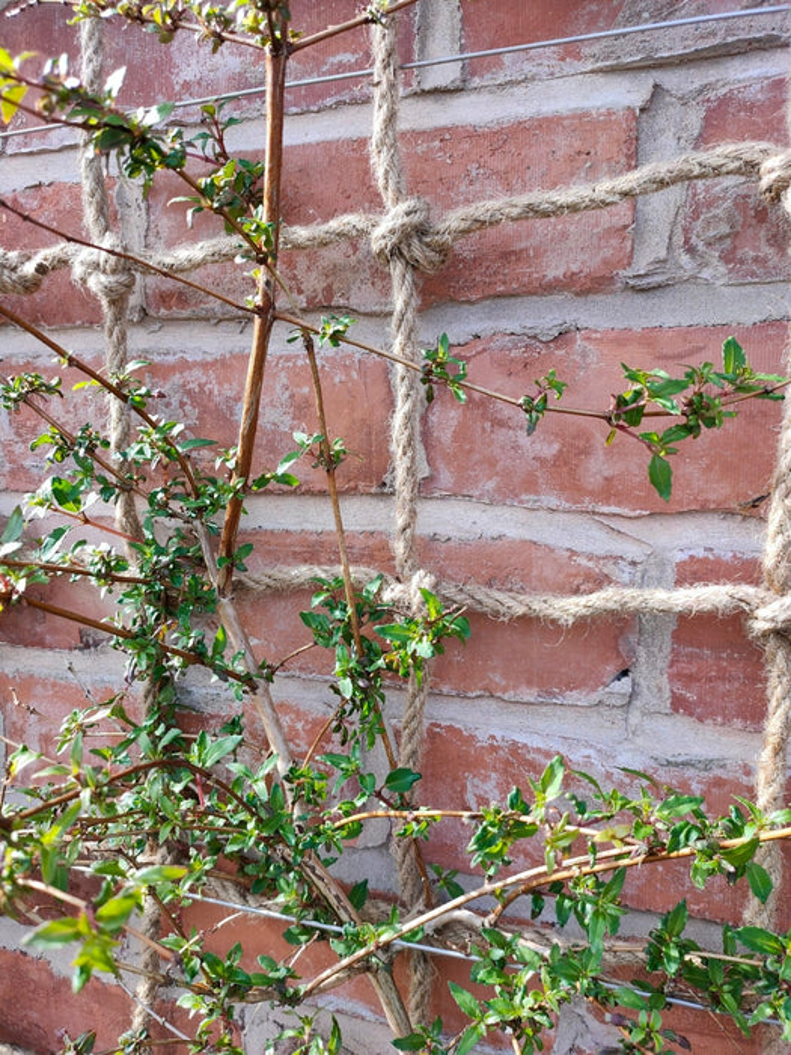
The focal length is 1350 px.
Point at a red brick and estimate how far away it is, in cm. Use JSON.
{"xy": [445, 189], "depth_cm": 55.0}
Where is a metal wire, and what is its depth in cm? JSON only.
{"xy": [415, 944], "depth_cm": 51.6}
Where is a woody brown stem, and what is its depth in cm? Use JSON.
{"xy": [264, 302], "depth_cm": 50.2}
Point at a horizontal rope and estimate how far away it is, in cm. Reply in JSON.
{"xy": [555, 605], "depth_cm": 52.9}
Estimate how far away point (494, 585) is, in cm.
55.4
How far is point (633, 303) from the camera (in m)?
0.532
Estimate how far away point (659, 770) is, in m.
0.535
